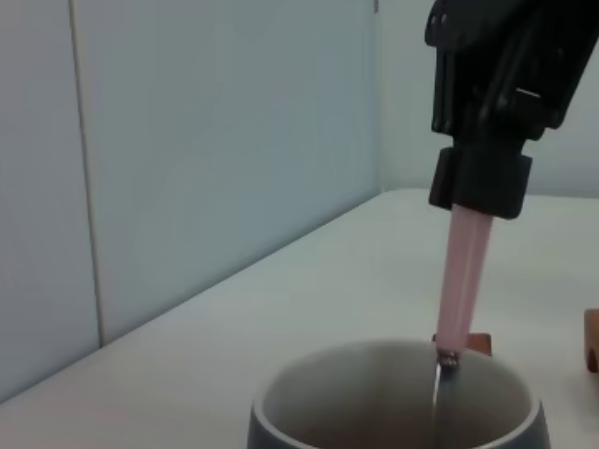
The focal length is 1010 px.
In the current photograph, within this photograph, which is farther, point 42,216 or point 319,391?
point 42,216

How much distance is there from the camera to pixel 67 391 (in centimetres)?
53.0

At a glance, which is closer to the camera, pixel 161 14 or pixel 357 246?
pixel 161 14

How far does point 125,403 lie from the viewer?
512 millimetres

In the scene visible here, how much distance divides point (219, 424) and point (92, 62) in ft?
0.718

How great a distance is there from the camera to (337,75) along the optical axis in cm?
83.7

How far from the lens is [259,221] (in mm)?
738

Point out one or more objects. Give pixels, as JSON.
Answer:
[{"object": "pink spoon", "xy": [463, 279]}]

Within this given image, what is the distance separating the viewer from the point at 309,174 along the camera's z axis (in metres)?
0.803

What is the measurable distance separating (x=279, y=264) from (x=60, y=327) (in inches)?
8.08

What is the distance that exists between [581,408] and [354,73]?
455mm

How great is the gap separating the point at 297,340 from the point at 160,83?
0.181 metres

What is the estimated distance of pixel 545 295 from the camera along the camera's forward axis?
0.623 metres

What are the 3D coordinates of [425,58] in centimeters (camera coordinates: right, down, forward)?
(11.2, -14.8, 89.3)

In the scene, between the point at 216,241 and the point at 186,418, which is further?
the point at 216,241

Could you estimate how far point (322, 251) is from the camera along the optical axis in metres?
0.750

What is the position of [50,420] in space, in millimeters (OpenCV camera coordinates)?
(-121, 95, 498)

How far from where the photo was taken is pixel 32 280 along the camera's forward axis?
536 millimetres
